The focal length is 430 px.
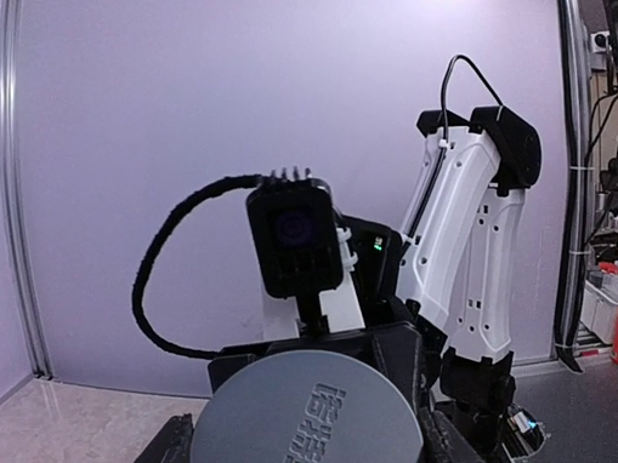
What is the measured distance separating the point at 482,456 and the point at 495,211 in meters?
0.298

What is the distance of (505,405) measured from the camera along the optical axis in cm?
44.4

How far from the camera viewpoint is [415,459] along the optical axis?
75mm

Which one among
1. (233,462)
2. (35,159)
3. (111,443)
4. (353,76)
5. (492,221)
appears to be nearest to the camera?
(233,462)

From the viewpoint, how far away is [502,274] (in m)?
0.426

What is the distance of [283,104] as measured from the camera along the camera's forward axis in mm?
647

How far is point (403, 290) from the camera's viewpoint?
1.059ft

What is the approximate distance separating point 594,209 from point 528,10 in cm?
35.7

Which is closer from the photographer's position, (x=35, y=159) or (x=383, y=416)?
(x=383, y=416)

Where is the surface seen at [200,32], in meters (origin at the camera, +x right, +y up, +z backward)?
(-0.174, 0.323, -0.629)

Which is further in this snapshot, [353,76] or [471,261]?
[353,76]

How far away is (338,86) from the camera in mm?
638

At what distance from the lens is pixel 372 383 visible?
86 mm

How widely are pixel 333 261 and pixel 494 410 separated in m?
0.387

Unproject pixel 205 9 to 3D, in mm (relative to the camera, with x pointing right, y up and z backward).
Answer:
(-167, 363, -622)

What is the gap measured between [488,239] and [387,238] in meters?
0.195

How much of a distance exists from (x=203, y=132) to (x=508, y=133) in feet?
1.520

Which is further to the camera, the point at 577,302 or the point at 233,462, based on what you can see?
the point at 577,302

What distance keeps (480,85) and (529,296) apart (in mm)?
372

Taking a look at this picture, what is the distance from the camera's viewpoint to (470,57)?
61.8 cm

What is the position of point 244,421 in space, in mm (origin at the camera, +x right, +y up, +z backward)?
(-13, -40, -83)

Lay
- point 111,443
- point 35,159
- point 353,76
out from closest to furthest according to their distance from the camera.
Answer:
point 111,443, point 353,76, point 35,159

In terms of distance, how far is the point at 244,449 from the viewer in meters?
0.079
